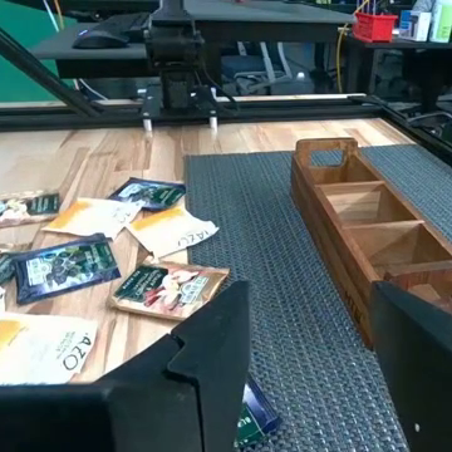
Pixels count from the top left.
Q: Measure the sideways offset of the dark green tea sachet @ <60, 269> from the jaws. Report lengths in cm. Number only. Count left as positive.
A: 19.3
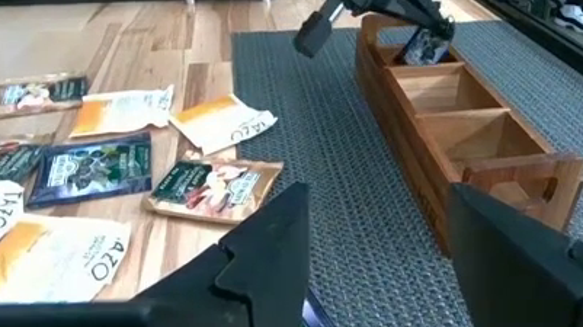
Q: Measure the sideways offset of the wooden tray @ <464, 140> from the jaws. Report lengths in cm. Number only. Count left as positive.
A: -7.8
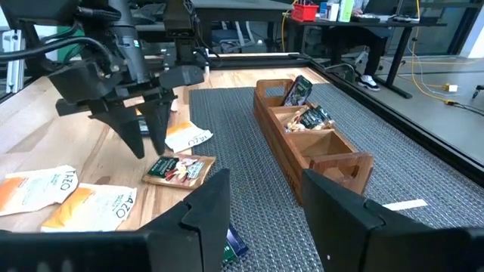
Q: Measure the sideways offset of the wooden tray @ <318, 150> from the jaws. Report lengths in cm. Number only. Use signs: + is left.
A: -9.1
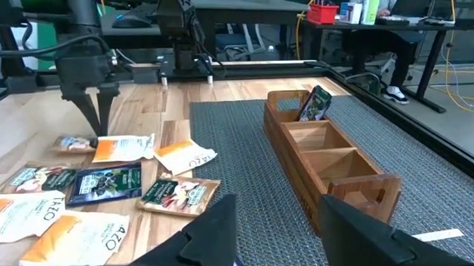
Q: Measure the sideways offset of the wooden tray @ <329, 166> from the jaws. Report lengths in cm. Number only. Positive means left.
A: -7.7
